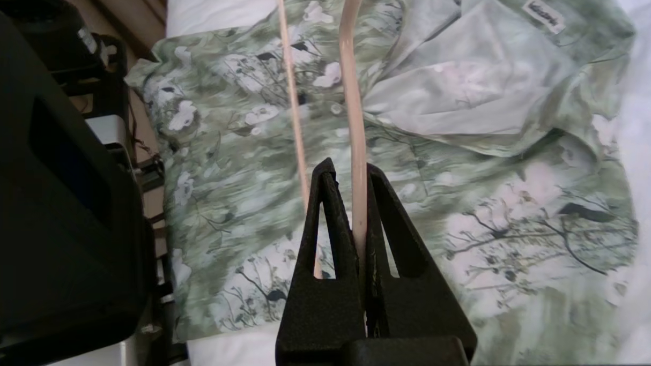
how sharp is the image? it's a bit soft and blurry overall.
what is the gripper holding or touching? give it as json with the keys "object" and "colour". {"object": "thin stick or cord", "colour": "light tan"}
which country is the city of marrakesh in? morocco
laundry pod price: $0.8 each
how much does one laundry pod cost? $0.8 each
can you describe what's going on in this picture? a black gripper is reaching down over a green and white patterned garment laid out on a white surface. the fabric has a print of branches, flowers and birds, and two thin, light-coloured sticks or cords run across the view. on the left there's a big dark object with some clutter behind it.
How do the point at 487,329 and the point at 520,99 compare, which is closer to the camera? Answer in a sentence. In this photo, of the point at 487,329 and the point at 520,99, the one closer to the camera is the point at 487,329.
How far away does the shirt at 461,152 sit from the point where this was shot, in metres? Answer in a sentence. Along the camera's viewing axis, the shirt at 461,152 is 0.329 m out.
